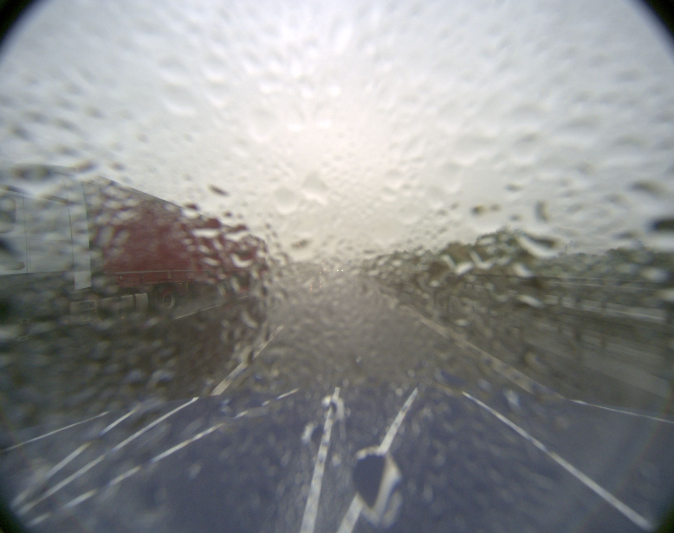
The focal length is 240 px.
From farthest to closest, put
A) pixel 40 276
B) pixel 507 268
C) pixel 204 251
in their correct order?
pixel 507 268, pixel 204 251, pixel 40 276

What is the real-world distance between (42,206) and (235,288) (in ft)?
29.8

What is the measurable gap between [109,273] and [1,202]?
2339mm

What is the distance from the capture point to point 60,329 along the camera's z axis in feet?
16.5

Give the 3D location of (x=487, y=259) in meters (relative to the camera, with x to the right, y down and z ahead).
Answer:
(35.97, -2.31, 57.11)

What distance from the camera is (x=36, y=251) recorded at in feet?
15.5

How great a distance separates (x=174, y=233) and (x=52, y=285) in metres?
4.16

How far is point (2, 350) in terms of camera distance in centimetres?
419

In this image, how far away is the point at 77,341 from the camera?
18.4 ft

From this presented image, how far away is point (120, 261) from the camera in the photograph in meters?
6.51

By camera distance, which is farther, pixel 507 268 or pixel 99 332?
pixel 507 268

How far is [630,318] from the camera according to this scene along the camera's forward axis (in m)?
7.61

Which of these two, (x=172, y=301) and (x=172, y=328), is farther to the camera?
(x=172, y=301)

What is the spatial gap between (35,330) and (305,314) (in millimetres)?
6055

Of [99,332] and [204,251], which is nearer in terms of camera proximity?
[99,332]

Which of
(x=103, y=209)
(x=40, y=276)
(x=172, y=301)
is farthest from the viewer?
(x=172, y=301)

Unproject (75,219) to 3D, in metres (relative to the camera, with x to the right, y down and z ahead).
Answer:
(-6.07, -1.15, 5.46)

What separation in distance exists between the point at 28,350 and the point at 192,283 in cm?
515

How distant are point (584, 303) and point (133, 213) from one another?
1086 centimetres

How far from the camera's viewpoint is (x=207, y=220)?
1078 cm

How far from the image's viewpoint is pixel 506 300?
10772mm

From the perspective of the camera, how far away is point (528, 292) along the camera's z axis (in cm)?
533

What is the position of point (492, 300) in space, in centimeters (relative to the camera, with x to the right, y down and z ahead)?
(403, 82, 617)
